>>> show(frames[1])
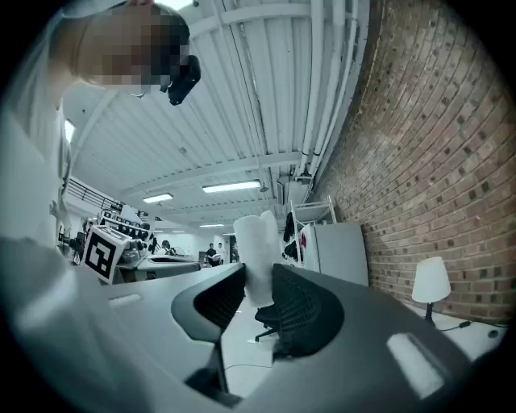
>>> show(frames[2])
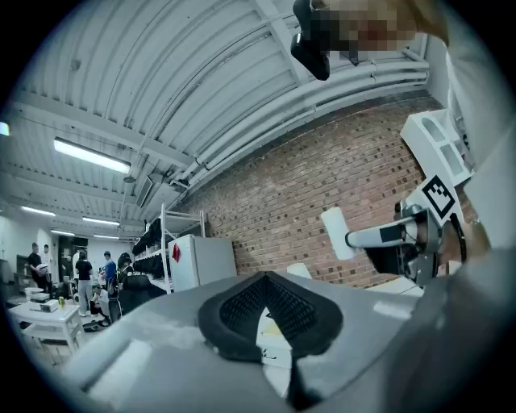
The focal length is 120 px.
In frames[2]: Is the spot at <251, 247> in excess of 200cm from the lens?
Nope.
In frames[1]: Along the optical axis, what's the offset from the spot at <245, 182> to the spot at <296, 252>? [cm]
About -71cm.
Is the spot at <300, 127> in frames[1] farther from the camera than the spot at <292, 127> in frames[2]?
Yep.
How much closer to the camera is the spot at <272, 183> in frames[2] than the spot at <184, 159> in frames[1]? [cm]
76cm.
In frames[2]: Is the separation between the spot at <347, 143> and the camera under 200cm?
Yep.
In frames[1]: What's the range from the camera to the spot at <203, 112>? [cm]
About 134cm.
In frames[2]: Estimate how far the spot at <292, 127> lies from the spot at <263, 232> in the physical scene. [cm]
About 132cm.
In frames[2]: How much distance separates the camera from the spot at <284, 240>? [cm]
About 116cm.
